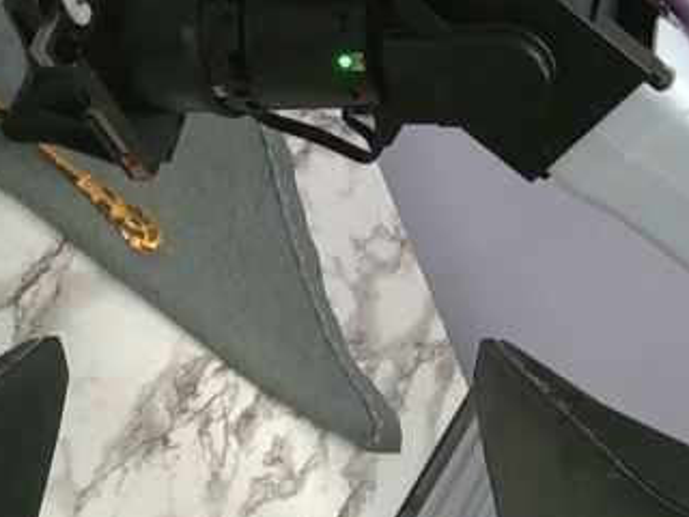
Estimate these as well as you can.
How far is it from the spot at pixel <487, 11> over to the spot at pixel <644, 9> in cm? Roughly 6.5 centimetres.
distance from camera to the spot at pixel <655, 382> in cm? Roughly 77.7 centimetres.
Calculate the distance from the spot at pixel <119, 199> to the spot at pixel <446, 462>. In cm, please. Roughly 41.7 centimetres.
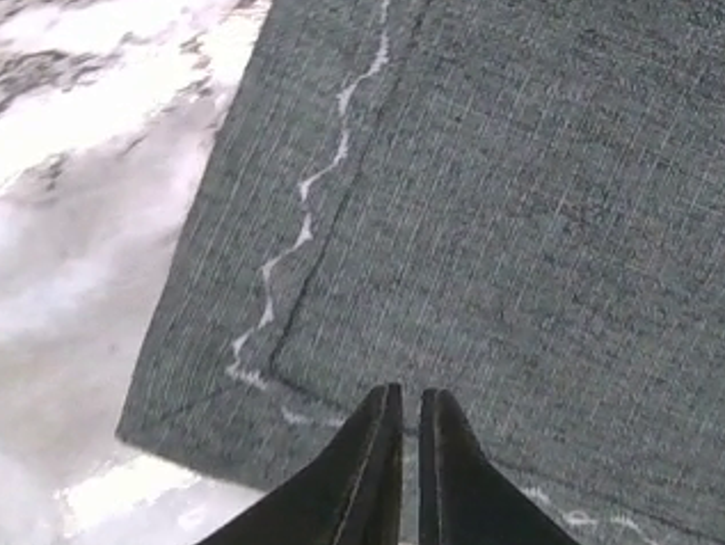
How far is it from the spot at pixel <620, 106> over to the spot at pixel <335, 225> in cm? Roughly 6.5 centimetres.
distance from camera to the spot at pixel <106, 346> in cm? Roughly 19.8 centimetres.
Calculate the distance from the spot at pixel <383, 79> to the spot at pixel <165, 113>. In cm, please. Roughly 4.4 centimetres.
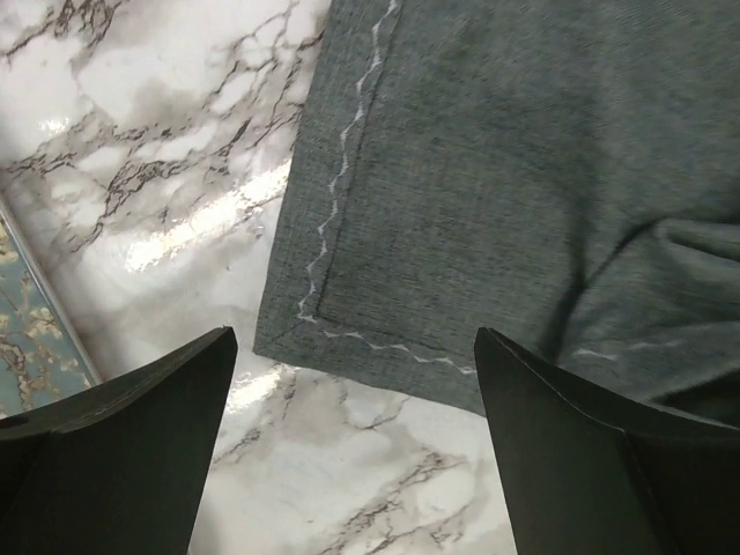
How far is it from the spot at pixel <268, 399> over to the spot at pixel <361, 512> in cm? Roughly 8.2 centimetres.
distance from camera to the spot at pixel <361, 512> in cm? Roughly 24.4 centimetres.
Calculate the distance from the spot at pixel <325, 496> to the spot at pixel <90, 378>. In cm, please. Roughly 13.3 centimetres.
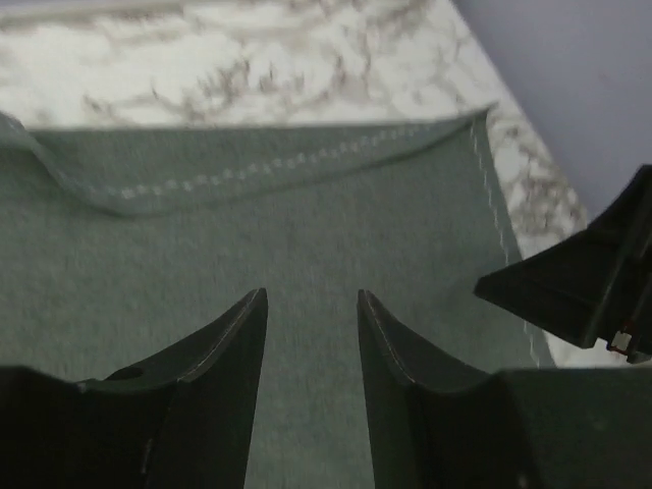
How far is it from the spot at pixel <351, 222> over to the spot at pixel <413, 235> in cm? Roughly 6.4 centimetres.
distance from camera to the spot at pixel <32, 356> in cm? Roughly 25.7 centimetres.
Calculate the distance from the spot at pixel <33, 183> to the spot at pixel <467, 340>. In cm, please. Roughly 37.8 centimetres.
